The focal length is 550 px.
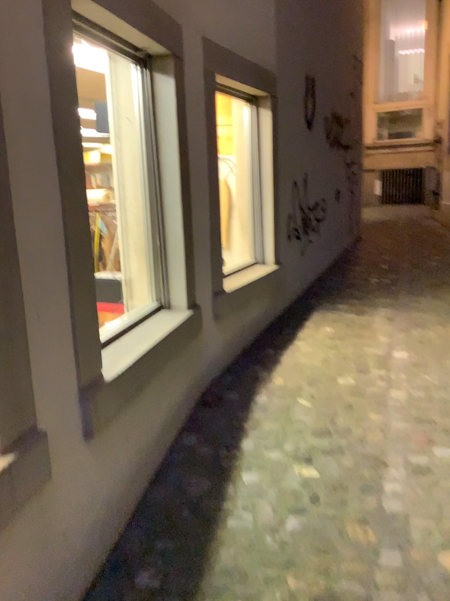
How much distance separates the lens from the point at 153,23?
216 cm

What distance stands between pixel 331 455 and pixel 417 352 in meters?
1.26

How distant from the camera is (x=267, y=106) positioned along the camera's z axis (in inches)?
152

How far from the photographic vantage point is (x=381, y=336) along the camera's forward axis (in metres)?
3.54

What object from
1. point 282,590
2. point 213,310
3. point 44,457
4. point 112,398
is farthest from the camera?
point 213,310

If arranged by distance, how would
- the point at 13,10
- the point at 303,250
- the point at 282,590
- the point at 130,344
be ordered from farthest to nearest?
the point at 303,250 → the point at 130,344 → the point at 282,590 → the point at 13,10

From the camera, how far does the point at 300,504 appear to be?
201 cm

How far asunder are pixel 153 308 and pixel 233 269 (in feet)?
3.50

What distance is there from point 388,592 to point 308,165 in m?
3.62

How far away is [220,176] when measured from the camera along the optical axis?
311 cm

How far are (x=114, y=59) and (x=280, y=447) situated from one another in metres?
1.92

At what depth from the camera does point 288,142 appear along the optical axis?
4.05 metres

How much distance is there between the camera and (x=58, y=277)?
4.90ft

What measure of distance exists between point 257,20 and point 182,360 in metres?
2.36

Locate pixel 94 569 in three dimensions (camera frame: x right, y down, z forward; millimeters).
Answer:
(-413, 848, 1749)

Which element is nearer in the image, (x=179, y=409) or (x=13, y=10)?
(x=13, y=10)

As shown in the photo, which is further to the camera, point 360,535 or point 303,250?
point 303,250

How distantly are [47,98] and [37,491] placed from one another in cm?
103

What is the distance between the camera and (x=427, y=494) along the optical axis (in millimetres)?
2027

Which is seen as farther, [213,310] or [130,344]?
[213,310]

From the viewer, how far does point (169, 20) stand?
7.60 feet

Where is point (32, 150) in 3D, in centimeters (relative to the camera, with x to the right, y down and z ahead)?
(-48, -38, 137)

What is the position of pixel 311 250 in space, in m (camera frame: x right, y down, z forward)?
(0.75, -0.43, 4.72)
